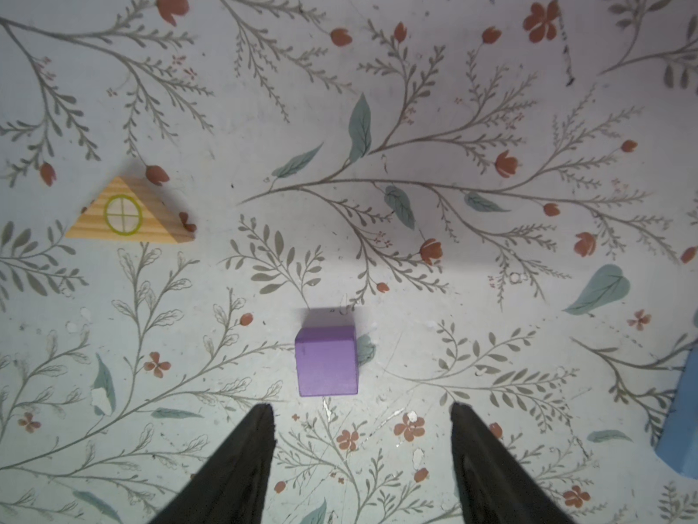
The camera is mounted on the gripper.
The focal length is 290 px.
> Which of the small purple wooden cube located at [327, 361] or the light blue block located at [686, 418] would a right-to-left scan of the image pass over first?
the light blue block
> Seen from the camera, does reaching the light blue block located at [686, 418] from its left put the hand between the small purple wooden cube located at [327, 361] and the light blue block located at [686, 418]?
yes
